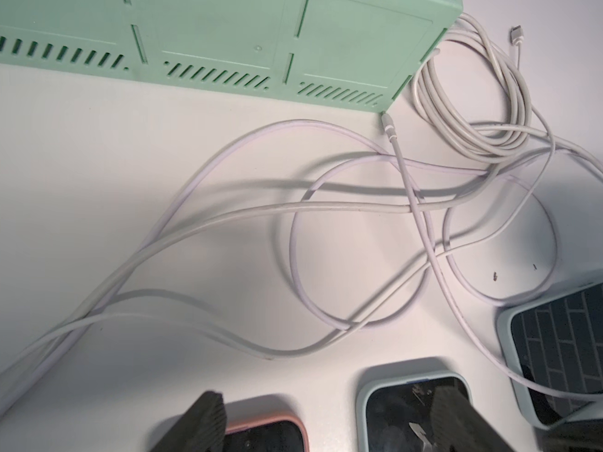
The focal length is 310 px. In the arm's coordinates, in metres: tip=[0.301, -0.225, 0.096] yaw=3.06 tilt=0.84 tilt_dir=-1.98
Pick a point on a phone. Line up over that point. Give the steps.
Phone: at (395, 432)
Where the gripper would land: (278, 362)
Offset right in the picture ≈ 0.066 m
Offset up in the picture ≈ -0.036 m
Picture right, in the arm's axes = (cos(yaw), sin(yaw)) = (cos(3.06), sin(3.06)) = (-0.997, 0.082)
Picture up, in the arm's axes = (-sin(yaw), cos(yaw)) = (-0.082, -0.997)
Move = offset right × picture right + offset up × picture up = 0.066 × (-0.997, 0.082) + (-0.036) × (-0.082, -0.997) = (-0.063, 0.041) m
Target = tip + move = (0.301, -0.225) + (-0.063, 0.041) = (0.238, -0.184) m
Length of the move = √((-0.063)² + 0.041²) = 0.075 m
Lined up already (within 0.02 m)? 0.075 ≥ 0.02, so no
